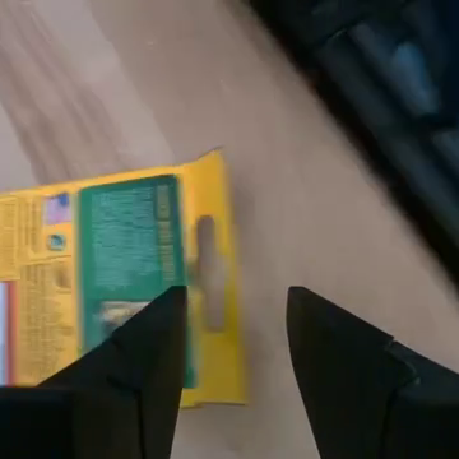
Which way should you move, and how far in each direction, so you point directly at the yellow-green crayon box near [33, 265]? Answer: Move 6.1 cm left and 0.2 cm up.
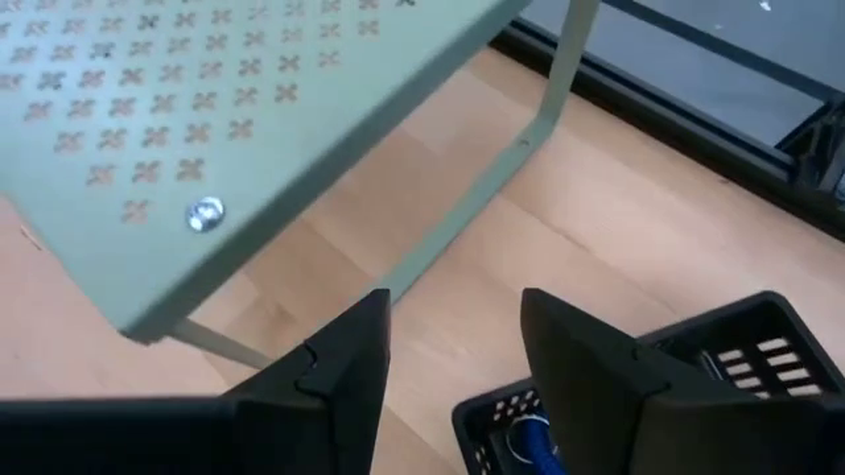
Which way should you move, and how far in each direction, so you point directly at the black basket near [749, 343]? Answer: Move 14.5 cm right and 6.3 cm down.
